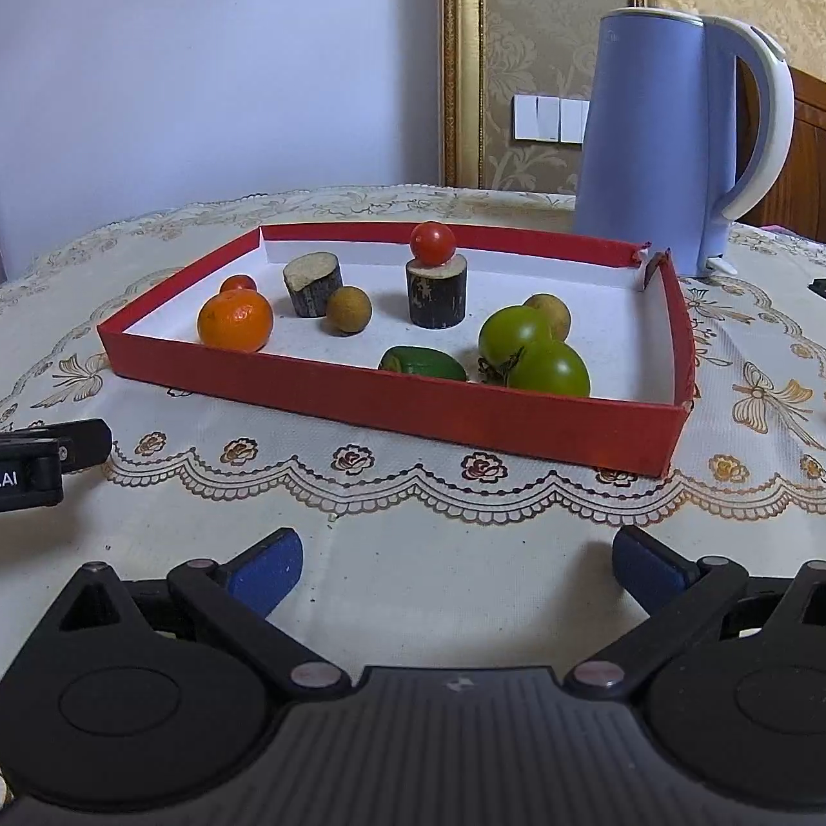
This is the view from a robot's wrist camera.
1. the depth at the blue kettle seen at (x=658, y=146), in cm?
The distance between the lens and the blue kettle seen at (x=658, y=146) is 31.0 cm.
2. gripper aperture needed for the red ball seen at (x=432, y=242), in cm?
In reality, the red ball seen at (x=432, y=242) is 2.5 cm wide.
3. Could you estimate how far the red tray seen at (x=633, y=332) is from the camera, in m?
The red tray seen at (x=633, y=332) sits 0.273 m from the camera.
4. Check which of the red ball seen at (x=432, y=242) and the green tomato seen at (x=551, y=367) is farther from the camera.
Of the red ball seen at (x=432, y=242) and the green tomato seen at (x=551, y=367), the one with the larger depth is the red ball.
